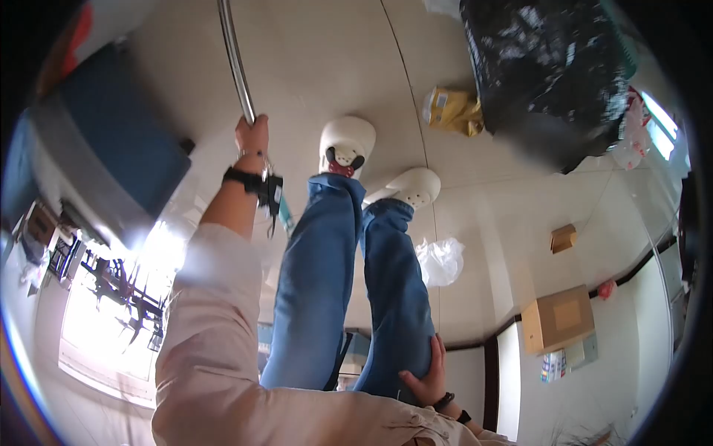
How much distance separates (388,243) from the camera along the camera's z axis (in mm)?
505

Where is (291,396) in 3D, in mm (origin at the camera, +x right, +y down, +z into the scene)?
(-52, 146, 158)

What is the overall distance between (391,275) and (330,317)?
0.180 meters

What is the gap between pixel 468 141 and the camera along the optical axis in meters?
0.437

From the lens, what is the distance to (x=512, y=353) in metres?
1.309

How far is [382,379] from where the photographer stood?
0.361 metres

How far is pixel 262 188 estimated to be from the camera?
33.1 centimetres

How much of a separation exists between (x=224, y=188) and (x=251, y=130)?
0.115 metres

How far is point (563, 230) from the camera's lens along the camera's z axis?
605 mm

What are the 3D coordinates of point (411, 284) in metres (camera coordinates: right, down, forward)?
(0.123, 0.106, 0.437)

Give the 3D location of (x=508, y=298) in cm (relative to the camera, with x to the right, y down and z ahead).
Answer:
(140.5, 59.1, 159.6)

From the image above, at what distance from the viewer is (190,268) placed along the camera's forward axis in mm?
186

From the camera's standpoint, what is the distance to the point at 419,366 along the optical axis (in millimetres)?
339

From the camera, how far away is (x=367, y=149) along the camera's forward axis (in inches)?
18.68

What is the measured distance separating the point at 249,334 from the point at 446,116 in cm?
48.7

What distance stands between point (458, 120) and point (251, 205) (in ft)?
1.399
